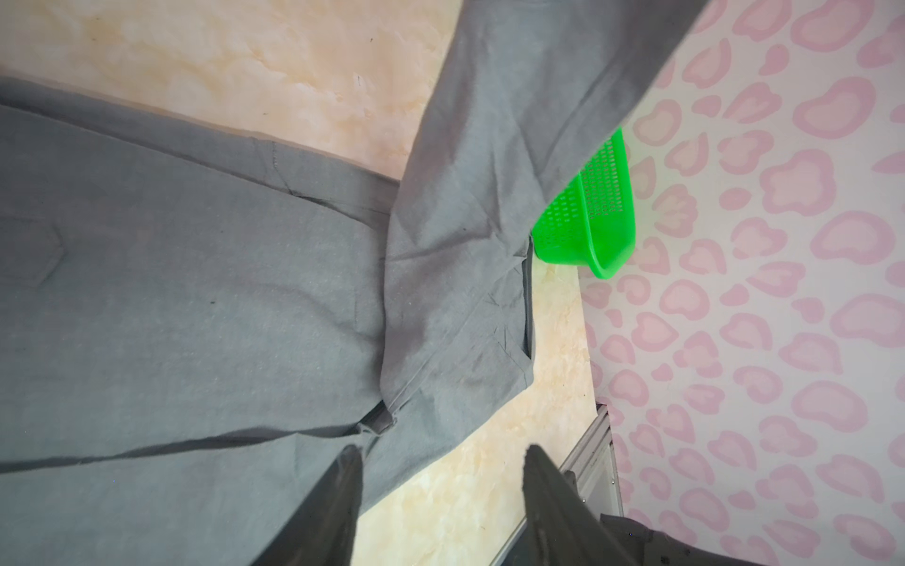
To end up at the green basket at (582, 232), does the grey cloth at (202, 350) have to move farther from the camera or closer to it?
farther

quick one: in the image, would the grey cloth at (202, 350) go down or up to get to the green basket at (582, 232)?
up

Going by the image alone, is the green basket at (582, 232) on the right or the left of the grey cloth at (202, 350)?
right

